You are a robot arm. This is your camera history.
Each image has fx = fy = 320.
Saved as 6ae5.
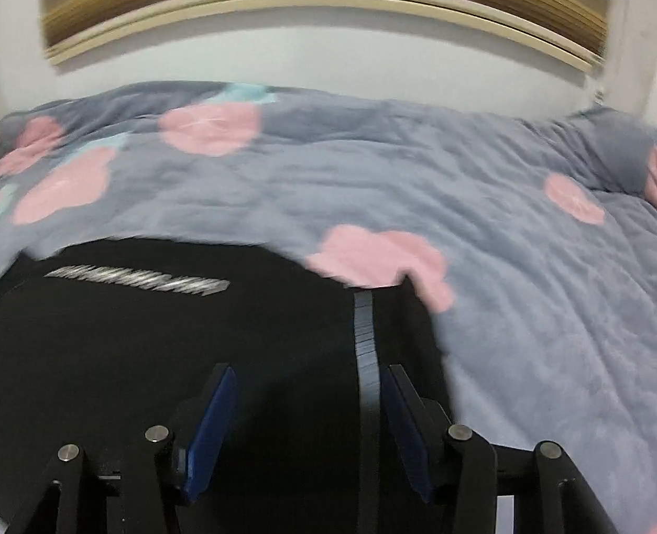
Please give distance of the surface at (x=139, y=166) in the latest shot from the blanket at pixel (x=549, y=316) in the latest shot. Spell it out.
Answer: Sixty-four centimetres.
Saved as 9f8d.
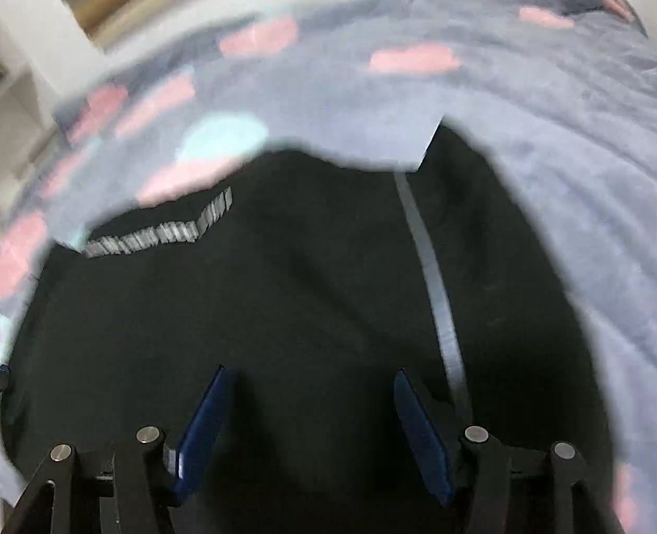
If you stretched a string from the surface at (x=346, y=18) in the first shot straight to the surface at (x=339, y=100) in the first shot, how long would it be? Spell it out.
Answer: Nineteen centimetres.
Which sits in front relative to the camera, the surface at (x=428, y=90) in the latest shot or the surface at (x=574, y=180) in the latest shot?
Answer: The surface at (x=574, y=180) in the latest shot.
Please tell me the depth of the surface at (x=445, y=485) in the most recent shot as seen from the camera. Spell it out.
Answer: Six centimetres.
